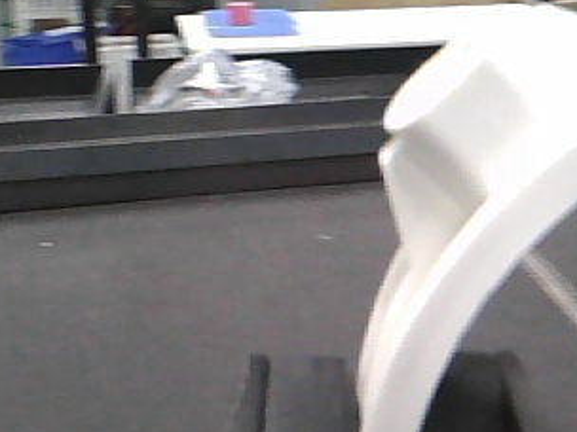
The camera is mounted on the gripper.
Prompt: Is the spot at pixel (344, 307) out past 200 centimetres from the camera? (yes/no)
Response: no

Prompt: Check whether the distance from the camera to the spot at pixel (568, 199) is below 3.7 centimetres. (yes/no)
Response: no

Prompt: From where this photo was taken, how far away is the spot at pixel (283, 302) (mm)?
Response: 919 millimetres

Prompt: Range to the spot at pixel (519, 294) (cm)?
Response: 90.9 centimetres

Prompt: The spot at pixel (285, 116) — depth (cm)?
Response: 138.1 centimetres

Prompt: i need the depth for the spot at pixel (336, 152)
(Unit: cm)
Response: 127.6 centimetres

